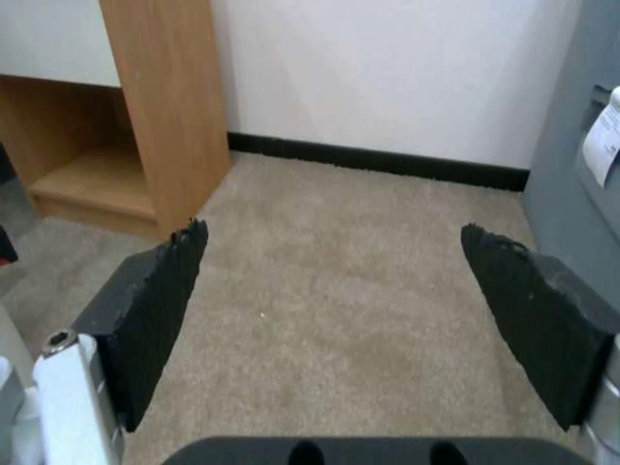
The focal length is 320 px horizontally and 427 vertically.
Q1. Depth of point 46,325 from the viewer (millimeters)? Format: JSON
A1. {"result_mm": 589}

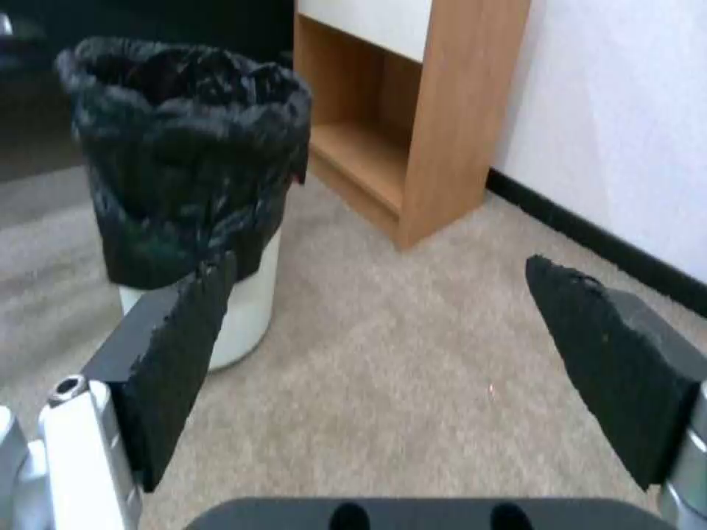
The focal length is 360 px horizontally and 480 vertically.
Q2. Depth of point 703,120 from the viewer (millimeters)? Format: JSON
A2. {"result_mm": 638}

